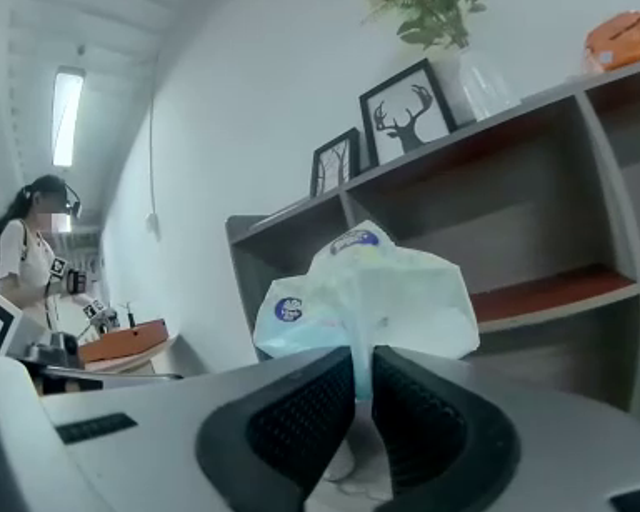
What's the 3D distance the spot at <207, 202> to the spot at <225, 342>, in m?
~0.519 m
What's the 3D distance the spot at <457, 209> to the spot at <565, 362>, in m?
~0.307 m
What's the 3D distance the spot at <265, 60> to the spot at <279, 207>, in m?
~0.468 m
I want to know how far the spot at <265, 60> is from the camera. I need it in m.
~0.641 m
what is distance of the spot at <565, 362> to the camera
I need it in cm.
~26.7 cm
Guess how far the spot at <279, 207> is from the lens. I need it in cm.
~63.4 cm
